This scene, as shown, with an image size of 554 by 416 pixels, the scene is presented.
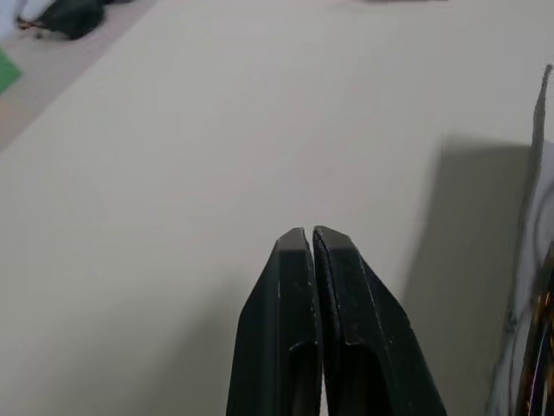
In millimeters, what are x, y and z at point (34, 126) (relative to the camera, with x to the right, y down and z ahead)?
(-213, -71, 295)

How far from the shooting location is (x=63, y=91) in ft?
1.042

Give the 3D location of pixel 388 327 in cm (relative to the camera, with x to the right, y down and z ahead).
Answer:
(2.0, 2.1, 6.1)

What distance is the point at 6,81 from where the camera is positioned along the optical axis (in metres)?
0.346

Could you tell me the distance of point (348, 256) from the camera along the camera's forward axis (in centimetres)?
7.5

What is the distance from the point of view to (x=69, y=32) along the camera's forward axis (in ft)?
1.211

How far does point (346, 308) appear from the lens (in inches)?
2.48

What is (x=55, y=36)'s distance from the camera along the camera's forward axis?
391 millimetres

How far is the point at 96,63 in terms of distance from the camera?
0.331 metres

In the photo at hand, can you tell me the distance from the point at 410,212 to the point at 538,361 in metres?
0.075

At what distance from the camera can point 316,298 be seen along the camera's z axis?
66 millimetres

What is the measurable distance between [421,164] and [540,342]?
3.71 inches

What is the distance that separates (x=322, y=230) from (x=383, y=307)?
0.085 ft

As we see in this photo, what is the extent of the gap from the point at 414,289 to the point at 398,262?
1.4cm

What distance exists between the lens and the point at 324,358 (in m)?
0.067

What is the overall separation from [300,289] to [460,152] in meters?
0.152

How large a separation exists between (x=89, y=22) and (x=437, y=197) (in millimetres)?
406

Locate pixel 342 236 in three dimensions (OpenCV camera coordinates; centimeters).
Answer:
(1.6, 0.7, 8.3)
